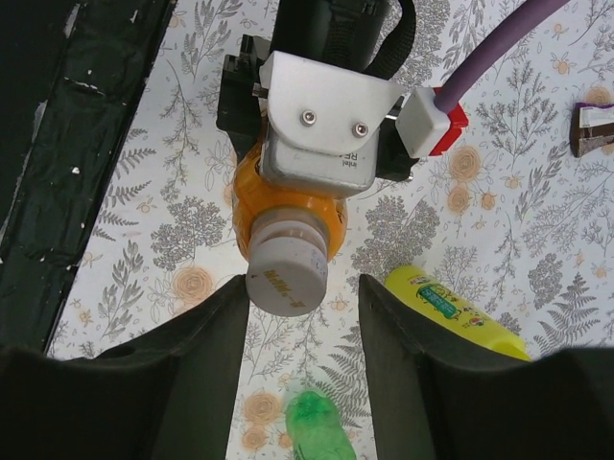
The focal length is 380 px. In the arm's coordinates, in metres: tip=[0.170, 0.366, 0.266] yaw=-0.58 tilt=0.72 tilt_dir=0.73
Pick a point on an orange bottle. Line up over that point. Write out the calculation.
Orange bottle: pixel (291, 230)
Where the gripper would land: (303, 282)
Offset right in the image ≈ -0.006 m
Offset up in the image ≈ 0.021 m
Image right, in the arm's axes = (cos(yaw), sin(yaw)) = (cos(-0.58), sin(-0.58)) = (0.836, -0.548)
Image up, in the arm's axes = (-sin(yaw), cos(yaw)) = (0.548, 0.836)
Move = offset right × image right + offset up × image up = -0.006 × (0.836, -0.548) + 0.021 × (0.548, 0.836) = (0.006, 0.021) m
New position = tip + move = (0.170, 0.366) + (0.006, 0.021) = (0.176, 0.387) m
Distance to move = √(0.006² + 0.021²) = 0.022 m
Lined up before moving (within 0.02 m)? 0.022 ≥ 0.02, so no
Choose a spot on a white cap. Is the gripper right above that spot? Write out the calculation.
White cap: pixel (289, 267)
Where the gripper would land: (303, 282)
Offset right in the image ≈ -0.008 m
Offset up in the image ≈ 0.010 m
Image right, in the arm's axes = (cos(yaw), sin(yaw)) = (cos(-0.58), sin(-0.58)) = (0.836, -0.548)
Image up, in the arm's axes = (-sin(yaw), cos(yaw)) = (0.548, 0.836)
Move = offset right × image right + offset up × image up = -0.008 × (0.836, -0.548) + 0.010 × (0.548, 0.836) = (-0.001, 0.013) m
New position = tip + move = (0.170, 0.366) + (-0.001, 0.013) = (0.169, 0.379) m
Distance to move = √((-0.001)² + 0.013²) = 0.013 m
Lined up (within 0.02 m)? 0.013 < 0.02, so yes
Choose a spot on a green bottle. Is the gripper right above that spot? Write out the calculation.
Green bottle: pixel (314, 426)
Where the gripper would land: (303, 282)
Offset right in the image ≈ 0.053 m
Offset up in the image ≈ -0.225 m
Image right, in the arm's axes = (cos(yaw), sin(yaw)) = (cos(-0.58), sin(-0.58)) = (0.836, -0.548)
Image up, in the arm's axes = (-sin(yaw), cos(yaw)) = (0.548, 0.836)
Move = offset right × image right + offset up × image up = 0.053 × (0.836, -0.548) + (-0.225) × (0.548, 0.836) = (-0.079, -0.217) m
New position = tip + move = (0.170, 0.366) + (-0.079, -0.217) = (0.091, 0.149) m
Distance to move = √((-0.079)² + (-0.217)²) = 0.231 m
Lined up (within 0.02 m)? 0.231 ≥ 0.02, so no
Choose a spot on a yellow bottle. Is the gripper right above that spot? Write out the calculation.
Yellow bottle: pixel (414, 287)
Where the gripper would land: (303, 282)
Offset right in the image ≈ 0.156 m
Offset up in the image ≈ -0.078 m
Image right, in the arm's axes = (cos(yaw), sin(yaw)) = (cos(-0.58), sin(-0.58)) = (0.836, -0.548)
Image up, in the arm's axes = (-sin(yaw), cos(yaw)) = (0.548, 0.836)
Move = offset right × image right + offset up × image up = 0.156 × (0.836, -0.548) + (-0.078) × (0.548, 0.836) = (0.088, -0.151) m
New position = tip + move = (0.170, 0.366) + (0.088, -0.151) = (0.258, 0.215) m
Distance to move = √(0.088² + (-0.151)²) = 0.175 m
Lined up (within 0.02 m)? 0.175 ≥ 0.02, so no
